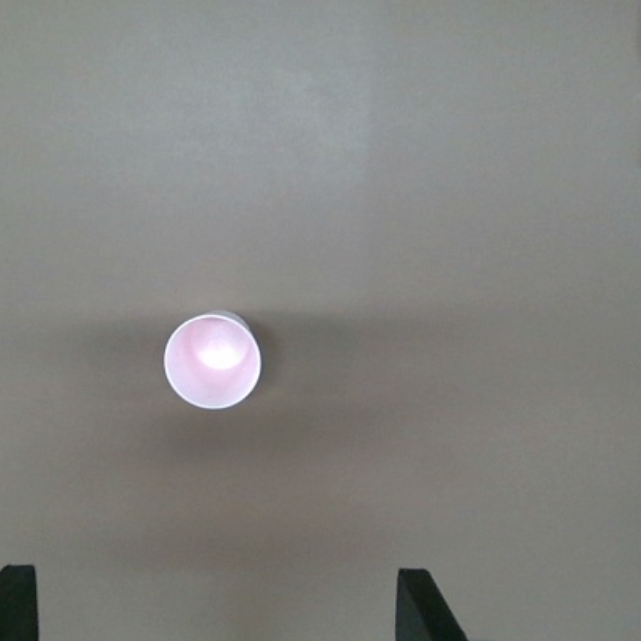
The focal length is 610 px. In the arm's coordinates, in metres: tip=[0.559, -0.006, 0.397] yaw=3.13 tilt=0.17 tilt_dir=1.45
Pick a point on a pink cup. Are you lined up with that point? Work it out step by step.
Pink cup: at (213, 353)
Spot straight below the gripper: (255, 306)
Error right in the picture ~ -0.039 m
Error up in the picture ~ -0.041 m
Picture right, in the arm's axes = (cos(yaw), sin(yaw)) = (cos(3.13), sin(3.13)) = (-1.000, 0.012)
Picture up, in the arm's axes = (-sin(yaw), cos(yaw)) = (-0.012, -1.000)
Move = error right * picture right + error up * picture up = -0.039 * (-1.000, 0.012) + (-0.041) * (-0.012, -1.000) = (0.039, 0.041) m
Target = tip + move = (0.559, -0.006) + (0.039, 0.041) = (0.598, 0.035) m
Distance to move = sqrt(0.039**2 + 0.041**2) = 0.057 m
Lined up (within 0.02 m)? 0.057 >= 0.02, so no
